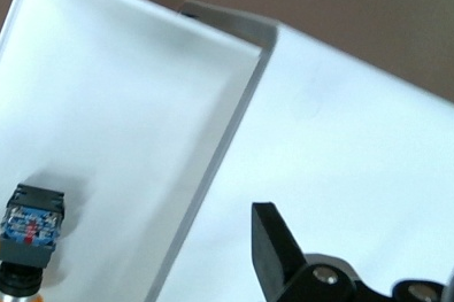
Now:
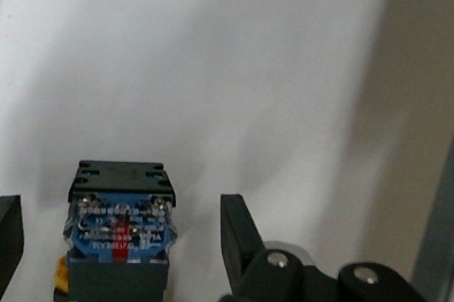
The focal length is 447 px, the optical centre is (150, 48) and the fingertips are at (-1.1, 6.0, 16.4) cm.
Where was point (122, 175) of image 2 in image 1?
[38, 198]
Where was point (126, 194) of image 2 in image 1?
[36, 209]
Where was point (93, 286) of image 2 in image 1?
[11, 254]
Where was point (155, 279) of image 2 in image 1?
[45, 256]
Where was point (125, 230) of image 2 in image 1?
[33, 228]
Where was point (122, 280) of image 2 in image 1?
[27, 254]
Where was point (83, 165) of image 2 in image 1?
[19, 187]
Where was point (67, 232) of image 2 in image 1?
[2, 224]
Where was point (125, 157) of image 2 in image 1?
[44, 186]
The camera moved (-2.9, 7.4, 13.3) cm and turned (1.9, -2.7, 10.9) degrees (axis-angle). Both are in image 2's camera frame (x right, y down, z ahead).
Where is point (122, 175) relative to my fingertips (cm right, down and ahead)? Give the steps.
Match in image 1: (38, 198)
Lens distortion: small
Without the rotation = (38, 198) rotated by (-1.9, 2.7, -10.9) degrees = (91, 230)
Disparity in y = 230 - 175 = 55 px
Pixels from centre = 230 - 48 = 182 px
Depth = (focal length × move down - pixels from centre × move ahead) / disparity = (447 × 7.4 - 182 × 13.3) / 55 = (3307.8 - 2420.6) / 55 = 887.2 / 55 = 16.1 cm
Right of the camera = (x - centre x) × depth / focal length = (122 - 150) × 16.1 / 447 = -1.0 cm
Down from the camera = (y - centre y) × depth / focal length = (175 - 48) × 16.1 / 447 = 4.6 cm
From the fingertips = (right, down, depth) - fingertips = (-1.0, 4.6, 16.1) - (-1.1, 6.0, 16.4) = (0.1, -1.4, -0.3) cm
Between the fingers? maybe
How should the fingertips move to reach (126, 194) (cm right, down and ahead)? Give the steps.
Match in image 1: (36, 209)
Lens distortion: small
Without the rotation = (36, 209) rotated by (-1.9, 2.7, -10.9) degrees = (91, 241)
Disparity in y = 241 - 194 = 47 px
Pixels from centre = 241 - 48 = 193 px
Depth = (focal length × move down - pixels from centre × move ahead) / disparity = (447 × 7.4 - 193 × 13.3) / 47 = (3307.8 - 2566.9) / 47 = 740.9 / 47 = 15.8 cm
Right of the camera = (x - centre x) × depth / focal length = (126 - 150) × 15.8 / 447 = -0.8 cm
Down from the camera = (y - centre y) × depth / focal length = (194 - 48) × 15.8 / 447 = 5.2 cm
From the fingertips = (right, down, depth) - fingertips = (-0.8, 5.2, 15.8) - (-1.1, 6.0, 16.4) = (0.3, -0.8, -0.6) cm
Between the fingers? yes
